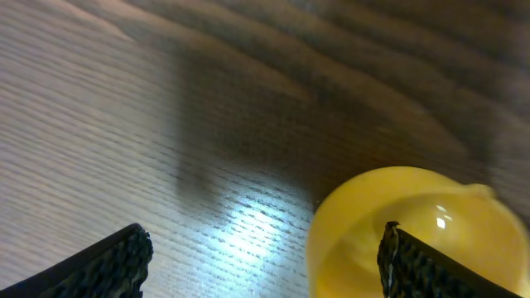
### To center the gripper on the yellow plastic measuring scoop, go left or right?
right

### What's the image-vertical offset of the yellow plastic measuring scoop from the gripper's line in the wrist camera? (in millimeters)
up 6 mm

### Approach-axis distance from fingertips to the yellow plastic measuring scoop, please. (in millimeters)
~10 mm

